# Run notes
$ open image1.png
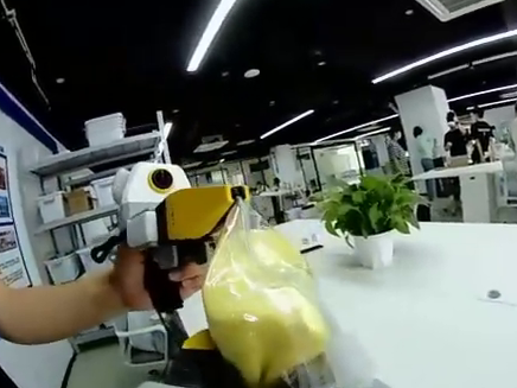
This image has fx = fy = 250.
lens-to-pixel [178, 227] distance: 138 millimetres
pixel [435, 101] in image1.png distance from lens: 4177 millimetres
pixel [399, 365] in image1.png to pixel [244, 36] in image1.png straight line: 3111 millimetres
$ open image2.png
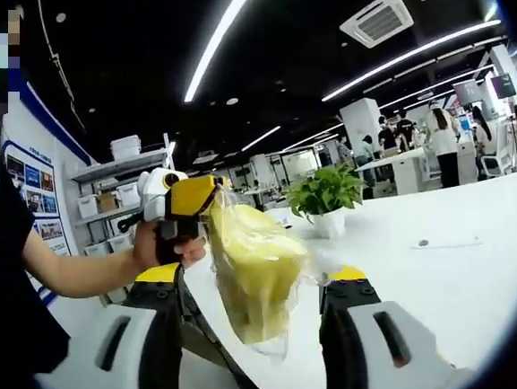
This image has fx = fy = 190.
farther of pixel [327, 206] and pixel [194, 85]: pixel [194, 85]
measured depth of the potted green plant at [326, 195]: 735 millimetres
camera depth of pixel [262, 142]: 5604 millimetres
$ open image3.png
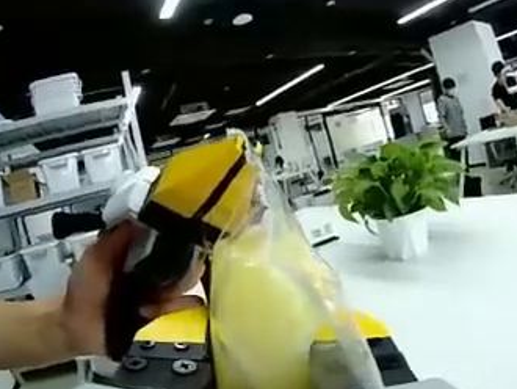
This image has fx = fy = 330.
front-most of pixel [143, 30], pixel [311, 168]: pixel [143, 30]
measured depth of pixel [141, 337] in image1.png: 1047 millimetres
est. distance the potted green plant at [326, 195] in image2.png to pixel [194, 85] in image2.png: 2581 millimetres
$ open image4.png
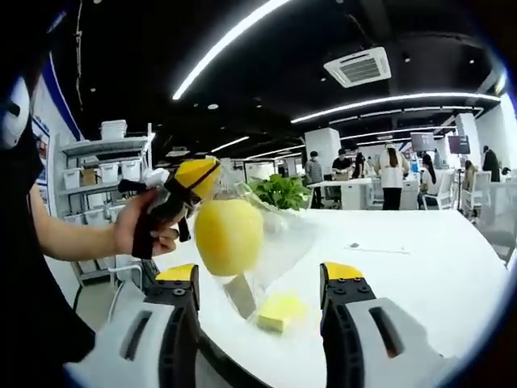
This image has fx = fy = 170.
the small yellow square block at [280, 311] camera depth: 287 millimetres
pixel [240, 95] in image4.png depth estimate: 3088 millimetres
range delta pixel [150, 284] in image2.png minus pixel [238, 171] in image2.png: -5752 millimetres
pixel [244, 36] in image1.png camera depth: 2511 millimetres
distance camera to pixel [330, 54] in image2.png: 2356 millimetres
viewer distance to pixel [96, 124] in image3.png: 2427 millimetres
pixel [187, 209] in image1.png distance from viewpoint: 135 millimetres
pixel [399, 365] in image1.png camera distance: 318 millimetres
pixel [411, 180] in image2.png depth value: 2260 millimetres
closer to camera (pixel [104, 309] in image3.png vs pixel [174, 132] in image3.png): pixel [104, 309] in image3.png
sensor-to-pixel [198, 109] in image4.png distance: 3335 millimetres
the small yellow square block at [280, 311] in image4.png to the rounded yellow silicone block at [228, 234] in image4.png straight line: 276 millimetres
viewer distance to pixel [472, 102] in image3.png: 4574 millimetres
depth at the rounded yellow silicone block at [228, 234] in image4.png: 129 millimetres
